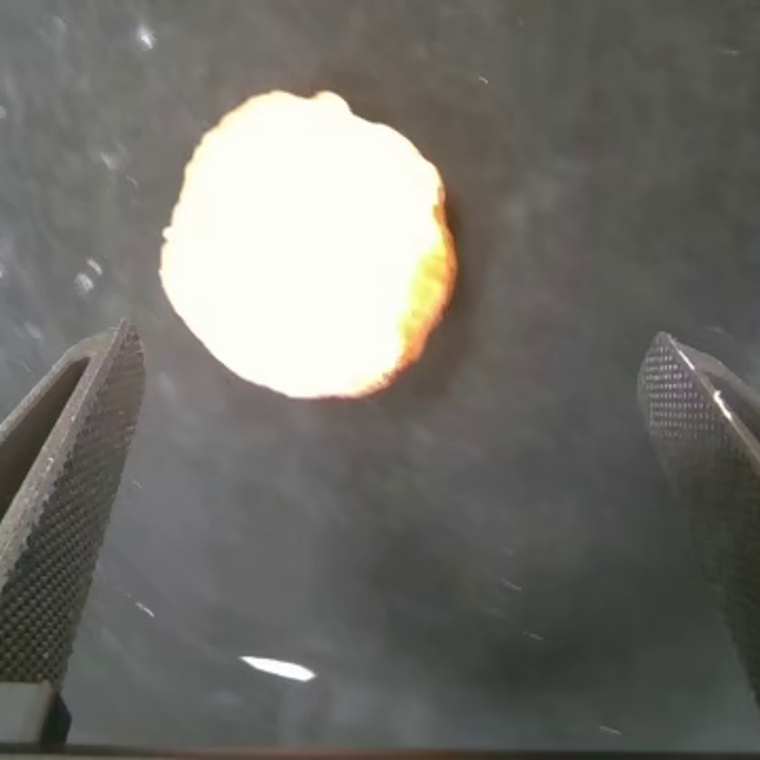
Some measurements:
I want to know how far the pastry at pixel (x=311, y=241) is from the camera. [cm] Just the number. 15.9
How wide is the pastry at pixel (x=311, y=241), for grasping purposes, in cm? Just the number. 7.4
